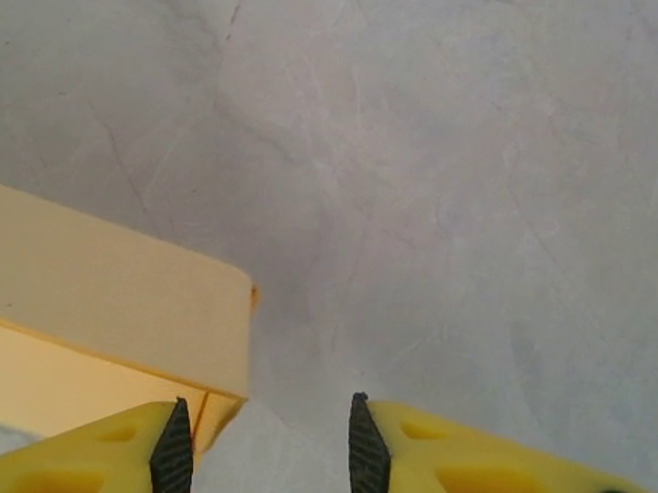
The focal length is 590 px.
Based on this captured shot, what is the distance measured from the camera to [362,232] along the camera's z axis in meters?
0.250

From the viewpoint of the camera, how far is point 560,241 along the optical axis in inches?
11.06

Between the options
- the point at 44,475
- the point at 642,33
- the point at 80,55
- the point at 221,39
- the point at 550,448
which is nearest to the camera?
the point at 44,475

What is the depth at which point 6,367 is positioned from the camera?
0.114 m

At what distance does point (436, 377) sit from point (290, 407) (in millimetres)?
63

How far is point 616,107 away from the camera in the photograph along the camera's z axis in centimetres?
30.4

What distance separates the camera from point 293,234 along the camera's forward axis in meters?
0.240

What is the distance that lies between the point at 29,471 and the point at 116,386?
0.051m

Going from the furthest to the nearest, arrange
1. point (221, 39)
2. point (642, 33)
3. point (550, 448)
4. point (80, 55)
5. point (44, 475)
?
point (642, 33) > point (550, 448) > point (221, 39) > point (80, 55) > point (44, 475)

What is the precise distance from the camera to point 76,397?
120mm

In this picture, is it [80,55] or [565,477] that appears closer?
[565,477]

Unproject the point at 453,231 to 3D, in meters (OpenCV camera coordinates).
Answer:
(0.053, -0.007, 0.264)

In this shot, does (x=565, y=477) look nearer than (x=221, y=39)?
Yes

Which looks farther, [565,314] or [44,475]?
[565,314]

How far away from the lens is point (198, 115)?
9.23 inches

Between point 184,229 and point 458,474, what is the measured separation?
0.172 meters

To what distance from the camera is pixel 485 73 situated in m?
0.282

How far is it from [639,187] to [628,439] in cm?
11.6

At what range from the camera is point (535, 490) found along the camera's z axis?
69 mm

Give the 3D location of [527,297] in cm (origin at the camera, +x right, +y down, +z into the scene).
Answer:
(8.5, 2.2, 27.1)

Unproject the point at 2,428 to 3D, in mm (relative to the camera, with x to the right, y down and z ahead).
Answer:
(-112, 63, 195)

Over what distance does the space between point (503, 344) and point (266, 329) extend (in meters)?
0.103

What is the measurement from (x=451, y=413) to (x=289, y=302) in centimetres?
8.1
